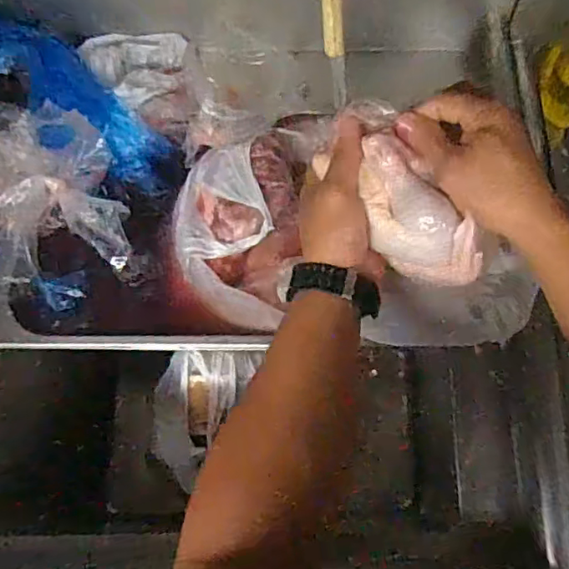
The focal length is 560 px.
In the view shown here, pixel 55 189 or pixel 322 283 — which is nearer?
pixel 322 283

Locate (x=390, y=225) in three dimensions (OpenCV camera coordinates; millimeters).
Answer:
(85, -46, 430)

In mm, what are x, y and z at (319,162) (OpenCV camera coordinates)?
(32, -102, 470)

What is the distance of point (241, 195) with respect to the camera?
676 mm

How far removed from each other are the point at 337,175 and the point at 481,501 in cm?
36.6

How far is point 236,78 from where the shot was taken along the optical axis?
0.736m

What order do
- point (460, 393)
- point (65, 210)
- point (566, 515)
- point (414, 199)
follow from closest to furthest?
point (414, 199)
point (566, 515)
point (460, 393)
point (65, 210)

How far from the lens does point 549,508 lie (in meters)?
0.511

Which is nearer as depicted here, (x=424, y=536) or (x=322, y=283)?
(x=322, y=283)

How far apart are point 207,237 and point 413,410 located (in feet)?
1.031

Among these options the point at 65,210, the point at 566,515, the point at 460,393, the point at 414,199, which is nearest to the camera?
the point at 414,199

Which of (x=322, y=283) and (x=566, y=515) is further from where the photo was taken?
(x=566, y=515)

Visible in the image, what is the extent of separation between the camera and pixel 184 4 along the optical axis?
2.546 ft

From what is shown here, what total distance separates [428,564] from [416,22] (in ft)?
2.210

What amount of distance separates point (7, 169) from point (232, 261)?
0.291m

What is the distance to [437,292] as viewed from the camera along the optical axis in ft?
1.734

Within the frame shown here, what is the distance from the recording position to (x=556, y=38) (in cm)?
70.3

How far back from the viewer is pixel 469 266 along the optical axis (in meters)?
0.422

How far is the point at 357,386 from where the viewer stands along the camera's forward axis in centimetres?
45.1

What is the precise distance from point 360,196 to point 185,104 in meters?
0.388

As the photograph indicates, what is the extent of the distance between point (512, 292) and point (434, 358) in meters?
0.134

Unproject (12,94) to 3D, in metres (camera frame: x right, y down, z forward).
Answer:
(-0.342, -0.242, 0.753)

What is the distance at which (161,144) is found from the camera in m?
0.714
